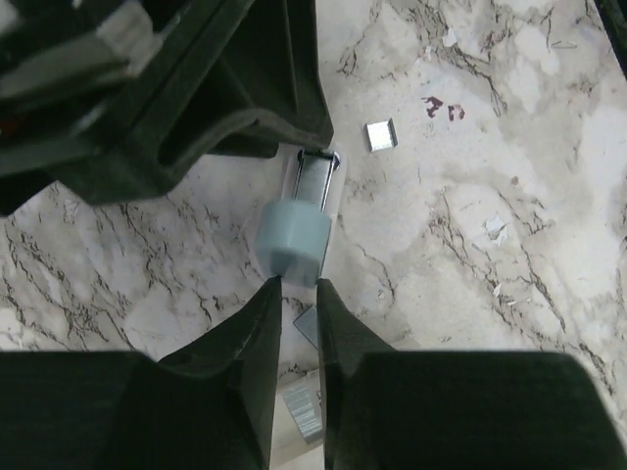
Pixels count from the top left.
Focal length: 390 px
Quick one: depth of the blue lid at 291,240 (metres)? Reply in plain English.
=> Measured from the camera, the blue lid at 291,240 is 0.142 metres away.
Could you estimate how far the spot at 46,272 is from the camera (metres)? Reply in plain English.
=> The spot at 46,272 lies at roughly 0.185 metres from the camera.
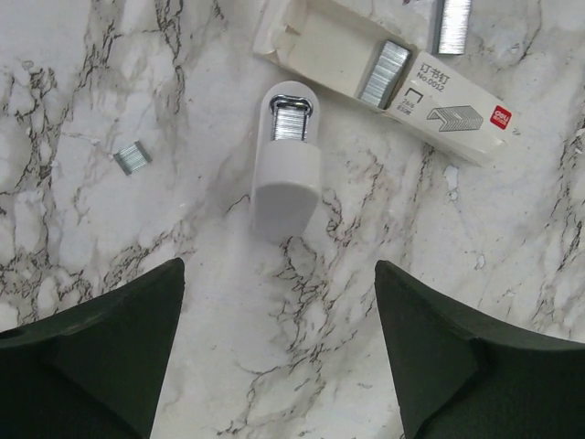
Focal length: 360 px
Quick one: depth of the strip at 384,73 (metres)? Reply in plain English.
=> Measured from the camera, the strip at 384,73 is 0.160 metres away.
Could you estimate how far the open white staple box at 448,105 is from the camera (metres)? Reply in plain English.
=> The open white staple box at 448,105 lies at roughly 0.154 metres from the camera.
